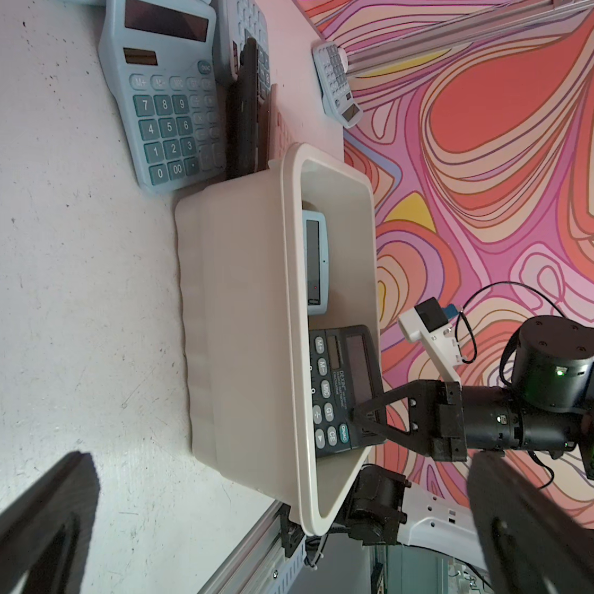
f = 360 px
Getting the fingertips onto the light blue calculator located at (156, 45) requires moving 12.0cm to the left, 11.3cm up and 28.0cm forward.
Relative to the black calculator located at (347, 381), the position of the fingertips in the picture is lower.
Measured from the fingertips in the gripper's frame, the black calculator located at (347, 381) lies 5.1cm to the right, 18.8cm down and 23.7cm forward.
